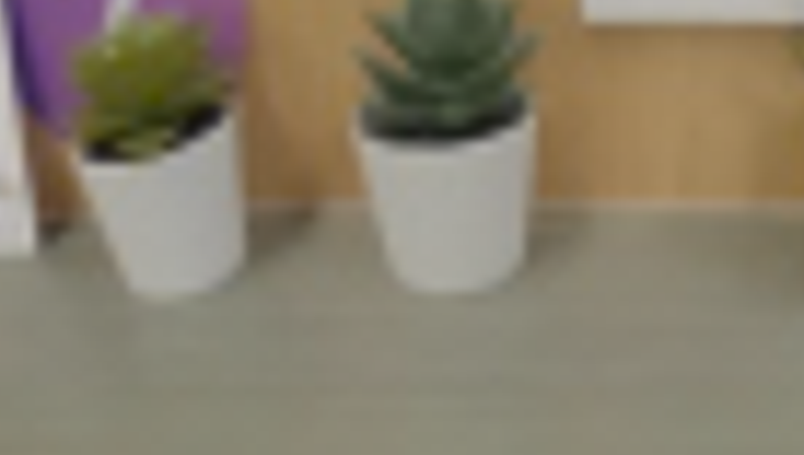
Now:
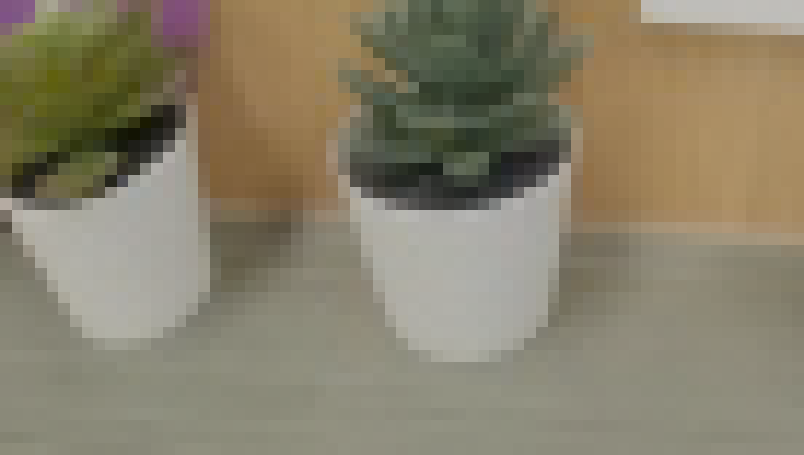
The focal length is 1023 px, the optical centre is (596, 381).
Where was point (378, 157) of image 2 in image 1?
[385, 116]
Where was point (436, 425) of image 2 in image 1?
[433, 337]
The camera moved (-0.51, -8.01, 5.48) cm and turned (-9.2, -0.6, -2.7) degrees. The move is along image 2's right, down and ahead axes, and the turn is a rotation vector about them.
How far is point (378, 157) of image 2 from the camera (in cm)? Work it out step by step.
Match in image 1: (385, 116)
Lens distortion: too large to triangulate
Depth ≈ 23.8 cm
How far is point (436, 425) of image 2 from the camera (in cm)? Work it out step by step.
Match in image 1: (433, 337)
Lens distortion: small
With the camera's turn undone = (433, 337) rotated by (9.2, 0.6, 2.7) degrees = (447, 162)
Shift in y = 162 − 425 = -263 px
Pixels from centre = 162 − 381 = -219 px
Depth = (focal length × move down − pixels from centre × move ahead) ÷ shift = (1023 × (-8.01) − (-219) × 5.48) ÷ (-263) = (-8194.23 − (-1200.12)) ÷ (-263) = -6994.11 ÷ (-263) = 26.6 cm
